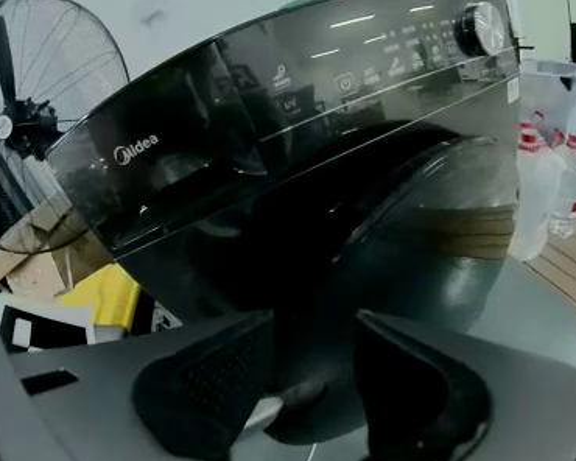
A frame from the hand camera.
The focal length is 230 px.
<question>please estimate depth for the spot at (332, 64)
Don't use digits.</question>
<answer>Sixteen centimetres.</answer>
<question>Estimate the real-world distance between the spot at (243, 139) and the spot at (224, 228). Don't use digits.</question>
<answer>Nine centimetres.</answer>
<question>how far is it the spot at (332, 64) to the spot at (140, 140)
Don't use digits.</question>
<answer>Seventeen centimetres.</answer>
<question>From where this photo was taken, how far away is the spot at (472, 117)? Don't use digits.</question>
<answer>Twenty-one centimetres.</answer>
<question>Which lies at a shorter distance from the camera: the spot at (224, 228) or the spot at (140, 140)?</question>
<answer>The spot at (140, 140).</answer>
